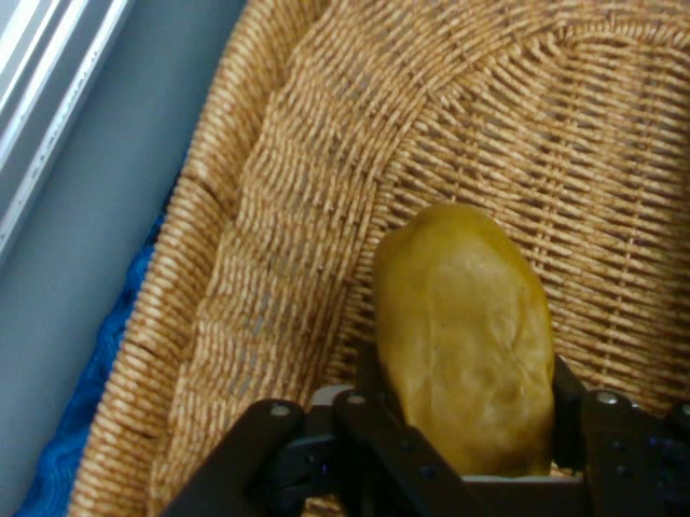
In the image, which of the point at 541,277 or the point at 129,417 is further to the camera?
the point at 541,277

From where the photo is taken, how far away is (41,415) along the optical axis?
48.2 centimetres

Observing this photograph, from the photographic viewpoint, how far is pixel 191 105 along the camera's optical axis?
1.704 feet

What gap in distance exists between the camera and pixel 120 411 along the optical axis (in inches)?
6.25

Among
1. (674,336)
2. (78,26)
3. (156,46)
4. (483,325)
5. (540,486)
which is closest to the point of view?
(540,486)

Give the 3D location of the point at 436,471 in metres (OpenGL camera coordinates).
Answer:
(0.014, -0.034, -0.103)

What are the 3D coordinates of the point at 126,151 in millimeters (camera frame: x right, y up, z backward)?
(-156, 76, -466)

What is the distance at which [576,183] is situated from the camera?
0.230 meters

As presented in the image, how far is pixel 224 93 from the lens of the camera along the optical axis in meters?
0.175

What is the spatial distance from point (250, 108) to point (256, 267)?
4.9cm

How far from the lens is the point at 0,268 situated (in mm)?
388

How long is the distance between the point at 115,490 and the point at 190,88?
0.403 m

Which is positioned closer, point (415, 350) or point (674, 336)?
point (415, 350)

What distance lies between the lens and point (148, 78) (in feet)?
1.501

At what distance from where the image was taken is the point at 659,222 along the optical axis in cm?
22.4

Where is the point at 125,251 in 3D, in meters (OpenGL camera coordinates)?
(-0.170, 0.005, -0.507)

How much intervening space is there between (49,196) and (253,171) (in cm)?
26.5

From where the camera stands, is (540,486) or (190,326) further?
(190,326)

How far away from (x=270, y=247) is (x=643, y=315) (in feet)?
0.408

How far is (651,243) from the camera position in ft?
0.730

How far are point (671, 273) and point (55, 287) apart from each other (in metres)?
0.383

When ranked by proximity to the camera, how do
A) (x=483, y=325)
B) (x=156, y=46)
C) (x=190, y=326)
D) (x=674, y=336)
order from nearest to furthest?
(x=483, y=325) → (x=190, y=326) → (x=674, y=336) → (x=156, y=46)

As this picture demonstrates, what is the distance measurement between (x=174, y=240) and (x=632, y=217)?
15.4cm
